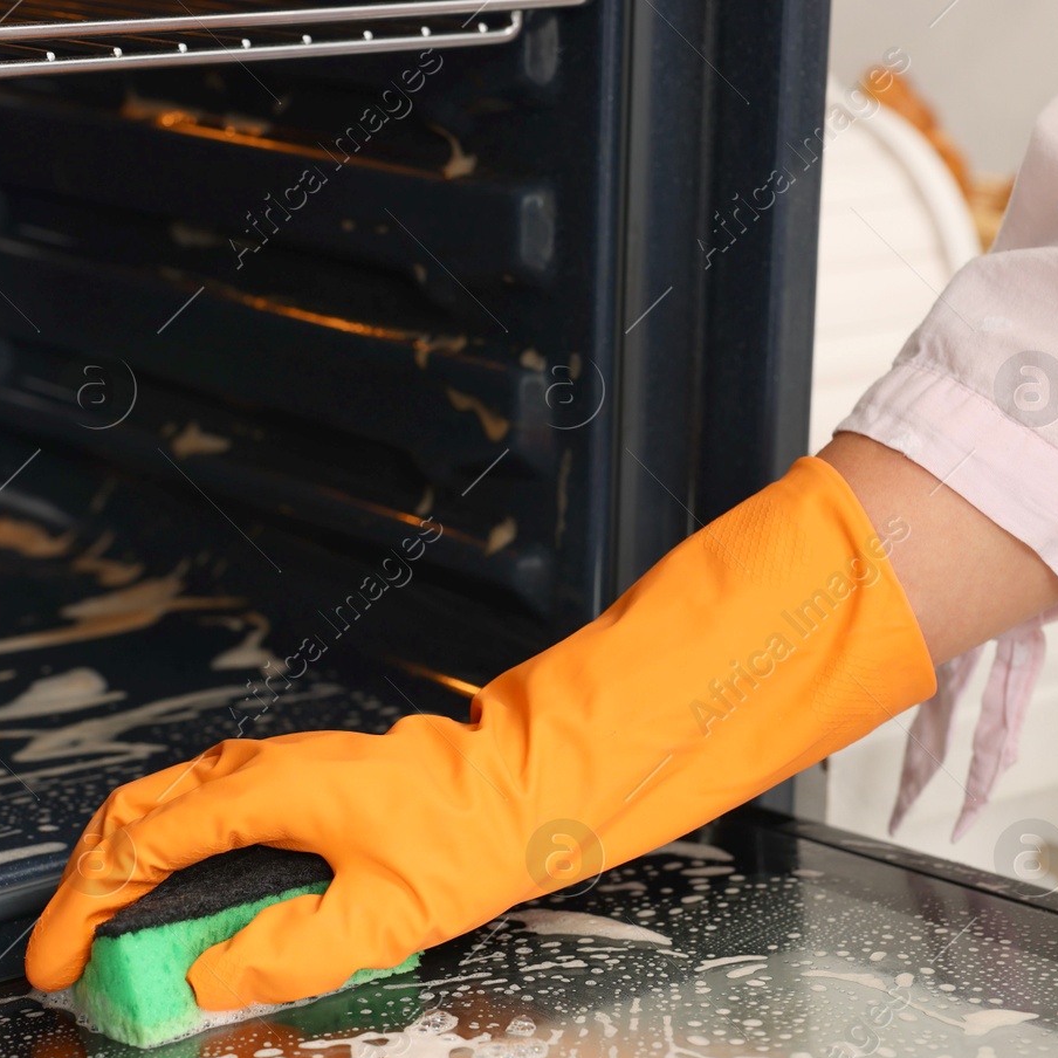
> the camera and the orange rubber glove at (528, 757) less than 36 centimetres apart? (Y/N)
N.
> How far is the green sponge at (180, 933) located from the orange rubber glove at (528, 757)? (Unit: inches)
About 4.5 inches, straight-line.
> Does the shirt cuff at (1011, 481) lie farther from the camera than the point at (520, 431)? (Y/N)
N.
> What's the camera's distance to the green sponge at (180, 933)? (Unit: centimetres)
Its depth is about 73.4 centimetres.
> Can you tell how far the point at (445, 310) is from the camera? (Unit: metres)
About 0.917 metres.
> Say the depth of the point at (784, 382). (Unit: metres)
The camera is 0.828 metres from the point at (784, 382).
